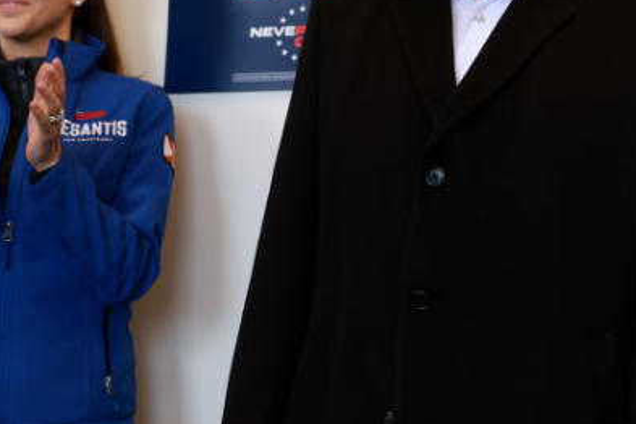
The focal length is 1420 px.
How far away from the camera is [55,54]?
2.86 meters

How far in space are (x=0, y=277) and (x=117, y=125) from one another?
371 millimetres

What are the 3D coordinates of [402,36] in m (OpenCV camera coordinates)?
(0.13, -0.28, 2.22)

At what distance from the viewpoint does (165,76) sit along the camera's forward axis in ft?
10.3

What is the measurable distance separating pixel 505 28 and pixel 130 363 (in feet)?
3.59

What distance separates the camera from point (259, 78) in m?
3.06

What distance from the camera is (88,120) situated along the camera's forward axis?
284 centimetres

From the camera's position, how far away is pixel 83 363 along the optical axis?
271 cm

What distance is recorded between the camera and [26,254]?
8.89 feet

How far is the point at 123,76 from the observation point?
293 centimetres

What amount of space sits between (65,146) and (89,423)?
20.7 inches

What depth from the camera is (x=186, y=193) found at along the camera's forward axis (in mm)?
3118

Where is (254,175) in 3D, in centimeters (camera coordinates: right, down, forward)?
(-13, -8, 307)

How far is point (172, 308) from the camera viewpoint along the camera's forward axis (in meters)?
3.11

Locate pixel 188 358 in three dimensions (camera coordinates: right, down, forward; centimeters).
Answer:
(-27, 31, 308)

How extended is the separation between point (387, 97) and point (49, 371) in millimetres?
898
